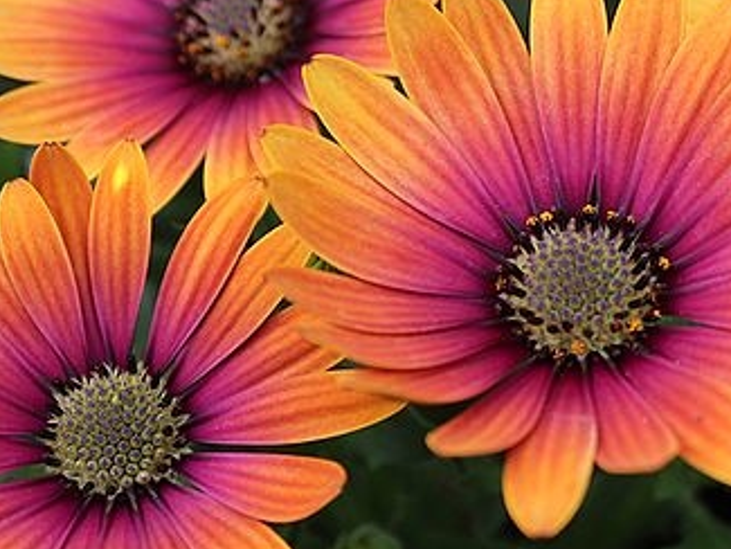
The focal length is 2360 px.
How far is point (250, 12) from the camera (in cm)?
25.6
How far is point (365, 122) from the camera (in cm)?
21.8
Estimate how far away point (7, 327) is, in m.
0.225
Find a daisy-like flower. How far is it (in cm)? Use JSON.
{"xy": [594, 235], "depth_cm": 23.2}
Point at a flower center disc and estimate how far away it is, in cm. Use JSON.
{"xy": [581, 284], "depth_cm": 22.6}
